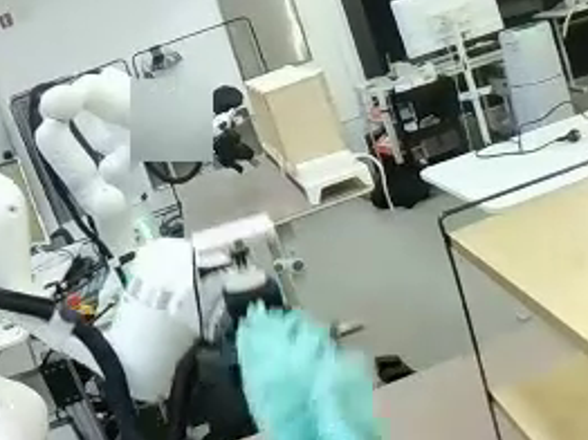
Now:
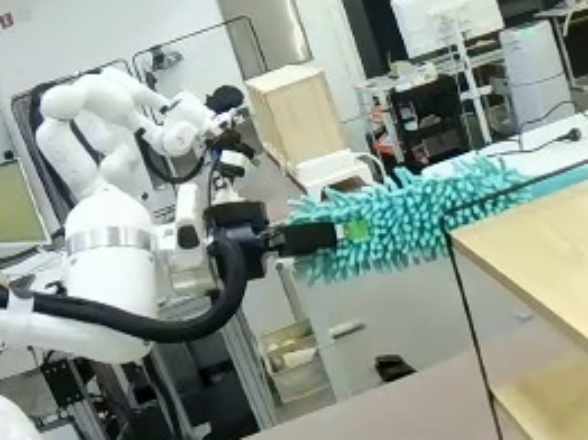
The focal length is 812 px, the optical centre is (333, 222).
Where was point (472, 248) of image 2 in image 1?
[471, 249]
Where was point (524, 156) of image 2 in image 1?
[523, 157]
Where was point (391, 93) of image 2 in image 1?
[391, 93]
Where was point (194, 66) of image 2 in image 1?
[193, 66]
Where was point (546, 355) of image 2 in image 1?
[545, 357]
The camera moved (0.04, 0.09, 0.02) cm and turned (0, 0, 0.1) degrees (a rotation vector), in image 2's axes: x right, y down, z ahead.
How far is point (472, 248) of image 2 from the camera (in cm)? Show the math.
Match in image 1: (471, 249)
Lens distortion: small
Corrected for the turn = (471, 249) rotated by (0, 0, -0.1) degrees = (471, 249)
Shift in x = 471 − 472 = -1 px, too small to triangulate
Estimated depth ≈ 70.5 cm
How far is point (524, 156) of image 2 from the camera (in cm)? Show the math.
Match in image 1: (523, 157)
Lens distortion: small
Corrected for the turn = (523, 157) rotated by (0, 0, -0.1) degrees = (523, 157)
Shift in x = 523 − 524 = -1 px, too small to triangulate
Estimated depth ≈ 216.1 cm
